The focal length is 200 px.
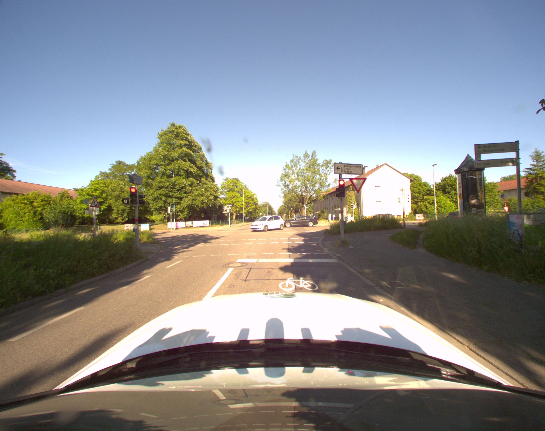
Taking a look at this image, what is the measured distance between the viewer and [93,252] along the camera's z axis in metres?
5.91

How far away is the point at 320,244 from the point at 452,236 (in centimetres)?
539

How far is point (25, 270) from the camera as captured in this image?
469 centimetres

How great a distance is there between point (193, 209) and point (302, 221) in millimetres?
16557

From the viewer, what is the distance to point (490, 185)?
106 ft

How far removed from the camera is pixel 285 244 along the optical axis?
10.7 meters

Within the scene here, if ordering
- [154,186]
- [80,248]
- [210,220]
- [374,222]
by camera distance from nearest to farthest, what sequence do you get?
[80,248]
[374,222]
[154,186]
[210,220]

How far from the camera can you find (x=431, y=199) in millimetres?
33897

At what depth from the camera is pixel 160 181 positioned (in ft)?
94.0

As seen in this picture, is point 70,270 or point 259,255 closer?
point 70,270

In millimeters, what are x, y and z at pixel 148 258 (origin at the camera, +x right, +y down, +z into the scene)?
(-5195, 1782, 8304)

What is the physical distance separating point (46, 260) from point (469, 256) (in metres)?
10.6

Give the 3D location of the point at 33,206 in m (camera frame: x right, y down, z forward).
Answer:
(-37.47, -1.25, 31.43)

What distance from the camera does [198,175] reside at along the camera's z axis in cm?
3517

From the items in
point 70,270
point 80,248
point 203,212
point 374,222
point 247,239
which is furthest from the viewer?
point 203,212

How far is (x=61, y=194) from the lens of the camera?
4248cm

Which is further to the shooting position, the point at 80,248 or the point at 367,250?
the point at 367,250

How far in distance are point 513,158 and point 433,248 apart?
310 centimetres

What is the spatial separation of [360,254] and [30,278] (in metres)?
8.59

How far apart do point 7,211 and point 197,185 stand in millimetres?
27164

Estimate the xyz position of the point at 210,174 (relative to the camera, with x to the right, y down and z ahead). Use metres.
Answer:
(-13.40, -8.14, 41.87)

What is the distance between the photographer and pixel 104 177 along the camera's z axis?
4608cm
